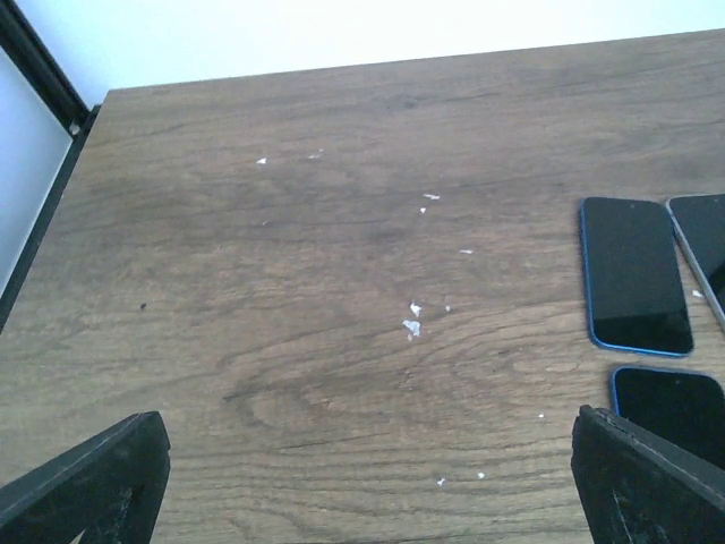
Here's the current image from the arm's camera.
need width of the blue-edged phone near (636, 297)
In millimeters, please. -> 76mm, roughly.
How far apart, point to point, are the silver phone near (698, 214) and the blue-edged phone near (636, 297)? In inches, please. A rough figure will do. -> The distance is about 4in.
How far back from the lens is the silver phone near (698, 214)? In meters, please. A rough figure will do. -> Its depth is about 0.38m.
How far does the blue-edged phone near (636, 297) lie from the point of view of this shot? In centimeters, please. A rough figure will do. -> The camera is 34cm from the blue-edged phone near (636, 297).
